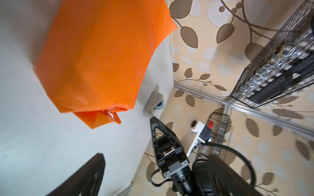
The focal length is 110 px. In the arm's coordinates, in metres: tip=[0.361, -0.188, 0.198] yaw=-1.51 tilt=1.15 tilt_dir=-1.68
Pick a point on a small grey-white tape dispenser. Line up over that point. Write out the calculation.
Small grey-white tape dispenser: pixel (154, 101)
Going straight down, the gripper lands at: (38, 103)
Gap right in the image ≈ 0.312 m
Gap up in the image ≈ -0.207 m
Image right, in the arm's axes = (cos(yaw), sin(yaw)) = (cos(-1.51), sin(-1.51)) = (0.061, -0.998)
Image up, in the arm's axes = (-sin(yaw), cos(yaw)) = (0.998, 0.061)
Move = gap right · image right + gap up · image up = 0.312 · (0.061, -0.998) + (-0.207) · (0.998, 0.061) = (-0.188, -0.324) m
Target = tip + move = (0.361, -0.188) + (-0.188, -0.324) = (0.173, -0.512) m
Distance to move = √((-0.188)² + (-0.324)²) = 0.375 m
Lined up to begin with (within 0.02 m)? 0.375 ≥ 0.02, so no
